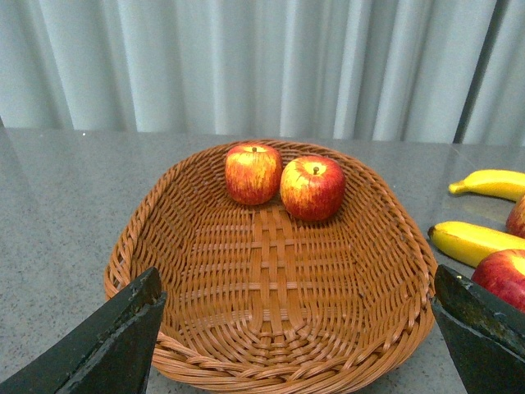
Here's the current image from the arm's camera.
### Determine if the apple located at (312, 180) is positioned left of the end effector.
no

### Need the left-right offset of the banana located at (463, 241) wrt the fingertips.
right by 193 millimeters

### How far off is the wicker basket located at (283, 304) from the hand's fingertips?
roughly 180 millimeters

### what's the forward distance to the apple located at (312, 180) from the fingertips along the approach axis
roughly 222 millimeters

